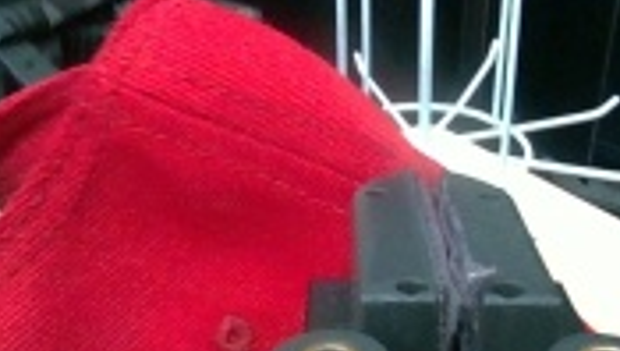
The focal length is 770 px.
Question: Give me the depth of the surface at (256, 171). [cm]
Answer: 13.3 centimetres

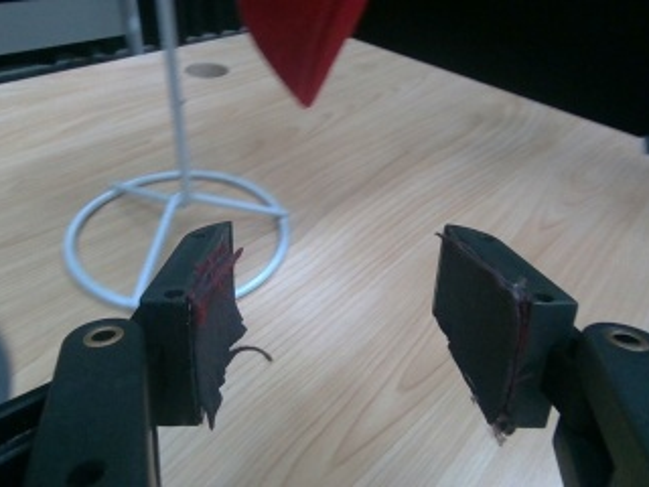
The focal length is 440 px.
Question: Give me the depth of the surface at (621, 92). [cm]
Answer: 106.7 centimetres

